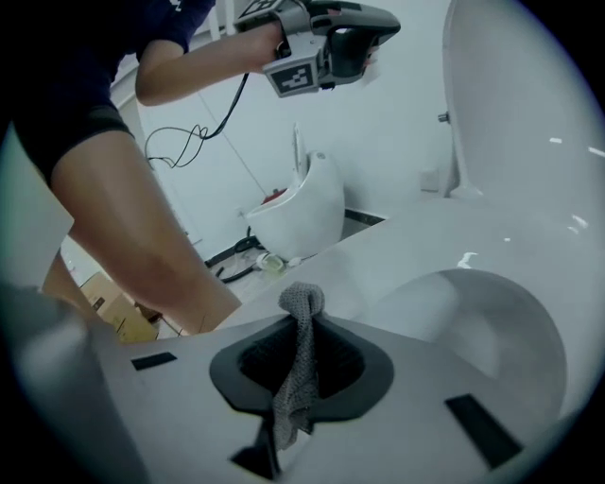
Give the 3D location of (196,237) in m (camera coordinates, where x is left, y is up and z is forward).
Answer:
(1.347, 0.071, 1.515)

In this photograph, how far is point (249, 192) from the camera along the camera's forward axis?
1436 millimetres

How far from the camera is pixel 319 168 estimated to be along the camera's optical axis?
744 millimetres

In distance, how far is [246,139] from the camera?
120.3cm

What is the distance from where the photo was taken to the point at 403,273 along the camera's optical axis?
0.445 ft

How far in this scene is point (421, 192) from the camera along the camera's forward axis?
1.855ft

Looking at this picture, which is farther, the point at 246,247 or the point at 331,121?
the point at 246,247

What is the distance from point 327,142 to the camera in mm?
1022

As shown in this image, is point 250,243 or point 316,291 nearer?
point 316,291

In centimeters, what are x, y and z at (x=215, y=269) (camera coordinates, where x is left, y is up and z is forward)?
(104.4, -30.4, 148.0)

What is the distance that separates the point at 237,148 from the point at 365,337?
1.706 metres

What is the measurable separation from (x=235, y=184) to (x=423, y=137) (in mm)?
1582

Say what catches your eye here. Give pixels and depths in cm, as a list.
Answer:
- grey knitted cloth (301, 370): 8.4 cm

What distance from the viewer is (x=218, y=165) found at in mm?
1264

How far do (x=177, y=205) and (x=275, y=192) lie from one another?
121.0cm

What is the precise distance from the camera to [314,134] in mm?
1106

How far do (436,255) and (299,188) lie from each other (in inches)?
29.25

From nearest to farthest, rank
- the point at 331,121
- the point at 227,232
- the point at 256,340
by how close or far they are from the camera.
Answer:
the point at 256,340 < the point at 331,121 < the point at 227,232
